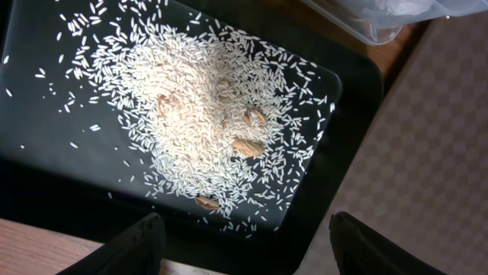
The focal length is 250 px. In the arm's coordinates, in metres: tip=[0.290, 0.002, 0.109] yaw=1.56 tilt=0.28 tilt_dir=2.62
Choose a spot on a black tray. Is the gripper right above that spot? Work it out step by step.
Black tray: pixel (65, 205)
Spot straight below the gripper: (226, 150)
Error right in the image ≈ -0.122 m
Error up in the image ≈ -0.037 m
Image right, in the arm's axes = (cos(yaw), sin(yaw)) = (cos(1.56), sin(1.56)) = (0.011, 1.000)
Image up, in the arm's axes = (-sin(yaw), cos(yaw)) = (-1.000, 0.011)
Move = error right · image right + error up · image up = -0.122 · (0.011, 1.000) + (-0.037) · (-1.000, 0.011) = (0.036, -0.122) m
New position = tip + move = (0.290, 0.002) + (0.036, -0.122) = (0.326, -0.120) m
Length of the move = √(0.036² + (-0.122)²) = 0.127 m
Lined up (within 0.02 m)? 0.127 ≥ 0.02, so no
